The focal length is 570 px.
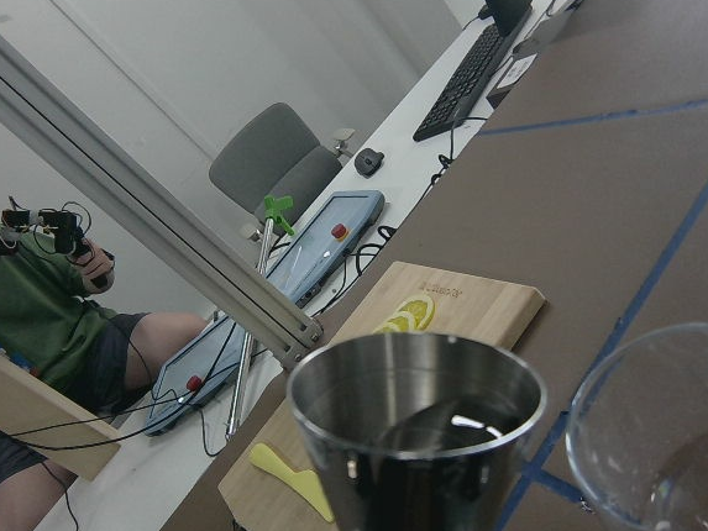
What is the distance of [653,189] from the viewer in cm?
50.7

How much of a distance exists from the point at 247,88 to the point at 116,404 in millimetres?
1632

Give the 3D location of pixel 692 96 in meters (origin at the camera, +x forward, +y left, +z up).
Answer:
(0.557, -0.333, 0.166)

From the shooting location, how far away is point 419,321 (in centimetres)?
57.3

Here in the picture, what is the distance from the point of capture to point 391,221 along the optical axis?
108.7 centimetres

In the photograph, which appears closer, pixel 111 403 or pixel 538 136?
pixel 538 136

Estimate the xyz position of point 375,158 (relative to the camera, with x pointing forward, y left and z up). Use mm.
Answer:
(1344, -49, 251)

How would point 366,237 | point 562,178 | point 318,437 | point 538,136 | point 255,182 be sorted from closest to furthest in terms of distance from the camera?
1. point 318,437
2. point 562,178
3. point 538,136
4. point 366,237
5. point 255,182

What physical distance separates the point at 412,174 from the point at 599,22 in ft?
1.527

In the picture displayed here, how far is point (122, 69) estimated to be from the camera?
7.878 feet

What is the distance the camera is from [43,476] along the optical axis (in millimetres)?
1371

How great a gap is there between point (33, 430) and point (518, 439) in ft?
3.987

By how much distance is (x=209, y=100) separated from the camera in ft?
8.430

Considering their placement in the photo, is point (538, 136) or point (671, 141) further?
point (538, 136)

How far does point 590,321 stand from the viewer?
453mm

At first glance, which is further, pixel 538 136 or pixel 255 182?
pixel 255 182

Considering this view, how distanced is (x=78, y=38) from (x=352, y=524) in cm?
258.9

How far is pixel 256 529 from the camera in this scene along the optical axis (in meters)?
0.533

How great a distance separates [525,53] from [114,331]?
1211mm

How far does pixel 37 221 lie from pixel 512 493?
1.090m

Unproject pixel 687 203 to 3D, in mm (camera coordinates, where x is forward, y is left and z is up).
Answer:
(468, -275, 51)

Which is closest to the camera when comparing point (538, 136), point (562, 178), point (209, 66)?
point (562, 178)

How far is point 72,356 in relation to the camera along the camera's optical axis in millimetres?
1539
